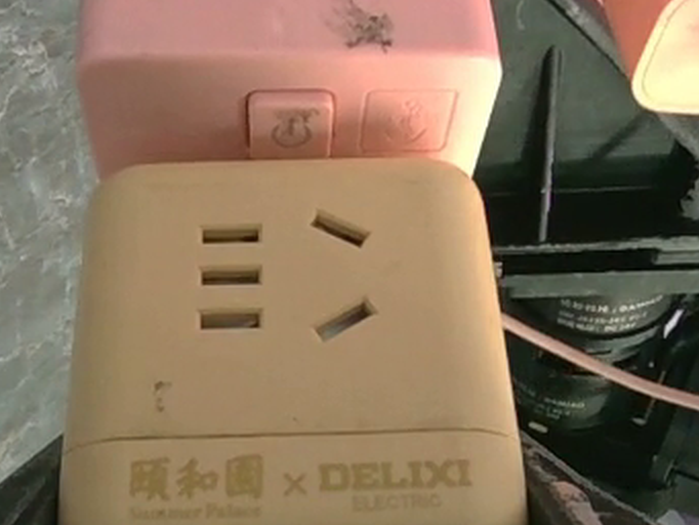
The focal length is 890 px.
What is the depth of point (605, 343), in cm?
27.0
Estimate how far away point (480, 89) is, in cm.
12.3
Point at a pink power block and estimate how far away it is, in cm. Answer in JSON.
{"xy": [290, 39], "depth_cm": 12.0}
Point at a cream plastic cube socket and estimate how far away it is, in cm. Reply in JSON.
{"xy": [290, 491], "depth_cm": 10.1}
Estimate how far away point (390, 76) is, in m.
0.121
